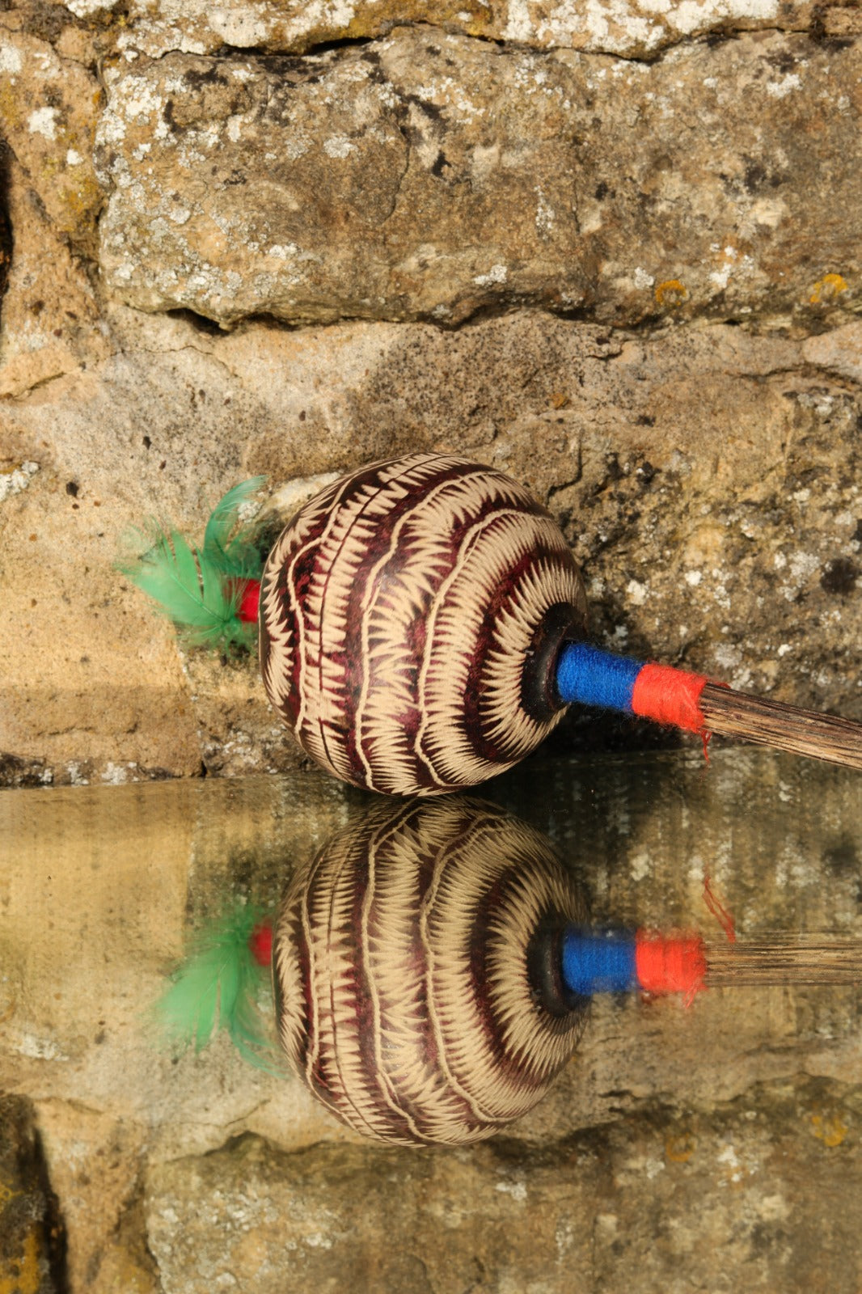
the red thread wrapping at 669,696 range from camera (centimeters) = 53.1
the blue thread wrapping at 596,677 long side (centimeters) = 2.3
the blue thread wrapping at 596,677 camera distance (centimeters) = 52.7
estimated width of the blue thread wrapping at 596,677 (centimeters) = 1.6
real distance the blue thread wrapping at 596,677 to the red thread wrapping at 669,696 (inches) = 0.9
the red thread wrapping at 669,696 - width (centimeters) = 1.7
